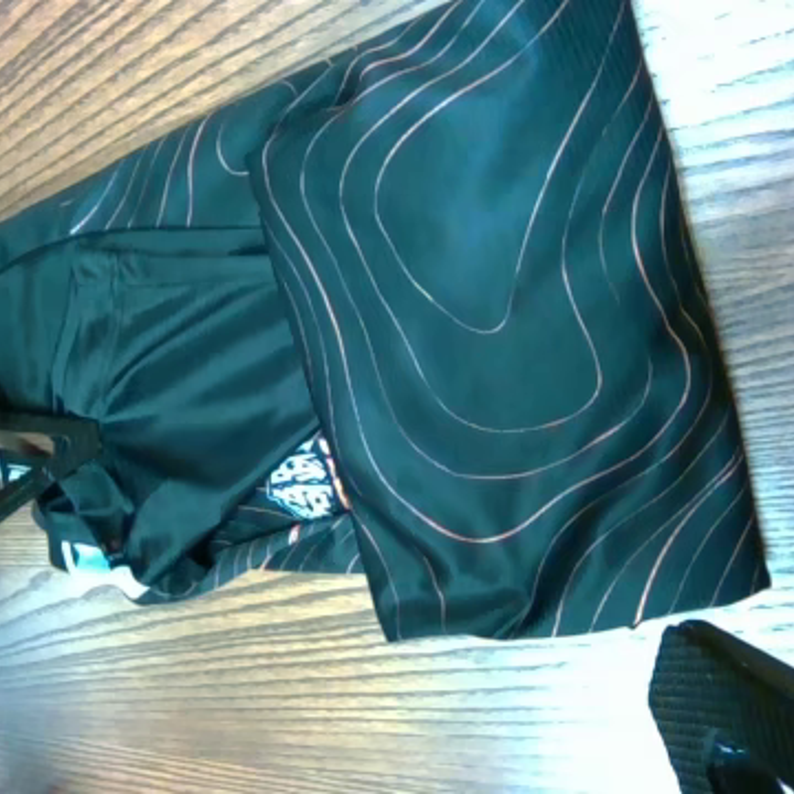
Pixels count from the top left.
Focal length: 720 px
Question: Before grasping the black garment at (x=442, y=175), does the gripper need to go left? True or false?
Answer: False.

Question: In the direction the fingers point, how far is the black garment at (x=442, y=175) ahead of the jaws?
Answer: 15.7 cm.

